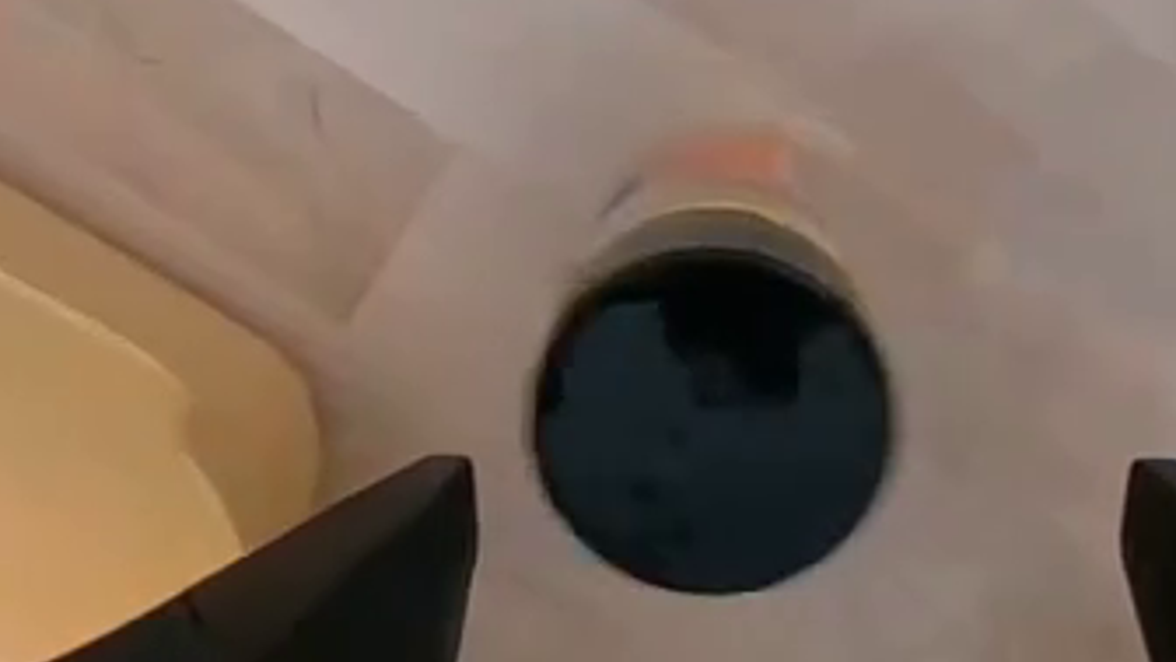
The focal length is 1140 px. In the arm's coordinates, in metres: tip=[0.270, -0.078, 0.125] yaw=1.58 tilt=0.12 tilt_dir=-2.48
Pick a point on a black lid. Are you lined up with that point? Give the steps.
Black lid: pixel (712, 425)
Spot straight below the gripper: (800, 408)
Error right in the picture ~ -0.010 m
Error up in the picture ~ -0.003 m
Picture right, in the arm's axes = (cos(yaw), sin(yaw)) = (cos(1.58), sin(1.58)) = (-0.009, 1.000)
Picture up, in the arm's axes = (-sin(yaw), cos(yaw)) = (-1.000, -0.009)
Move = error right * picture right + error up * picture up = -0.010 * (-0.009, 1.000) + (-0.003) * (-1.000, -0.009) = (0.003, -0.010) m
Target = tip + move = (0.270, -0.078) + (0.003, -0.010) = (0.273, -0.088) m
Distance to move = sqrt(0.003**2 + (-0.010)**2) = 0.010 m
Lined up (within 0.02 m)? 0.010 < 0.02, so yes
